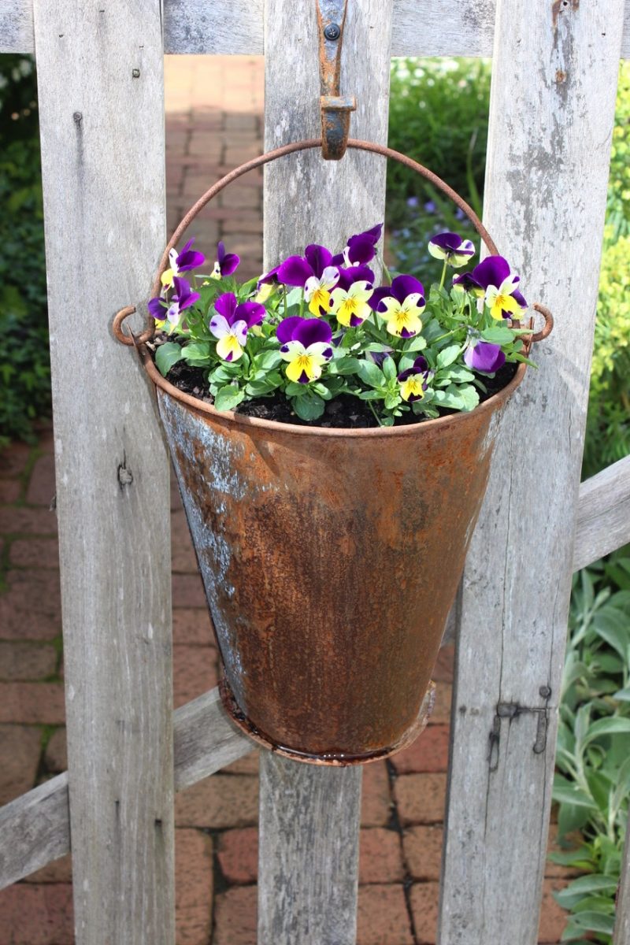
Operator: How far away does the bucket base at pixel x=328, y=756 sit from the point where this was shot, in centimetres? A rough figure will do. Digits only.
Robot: 129
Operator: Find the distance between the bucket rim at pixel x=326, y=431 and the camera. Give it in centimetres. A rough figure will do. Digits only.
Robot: 113
